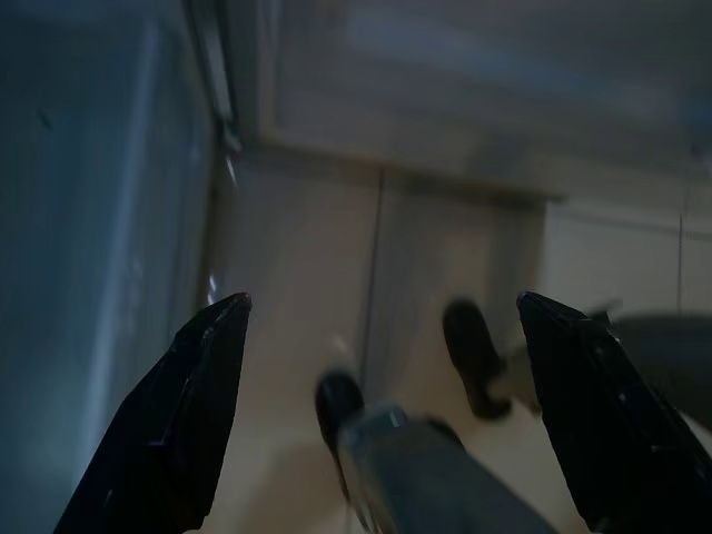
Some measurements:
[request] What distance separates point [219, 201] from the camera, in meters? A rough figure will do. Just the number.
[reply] 0.62
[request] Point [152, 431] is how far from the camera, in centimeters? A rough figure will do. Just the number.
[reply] 7
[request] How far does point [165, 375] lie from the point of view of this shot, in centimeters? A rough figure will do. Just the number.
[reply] 8
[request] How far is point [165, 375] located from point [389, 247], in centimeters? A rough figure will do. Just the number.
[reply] 62
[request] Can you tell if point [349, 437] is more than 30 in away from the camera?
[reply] No
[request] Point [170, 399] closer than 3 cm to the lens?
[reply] No
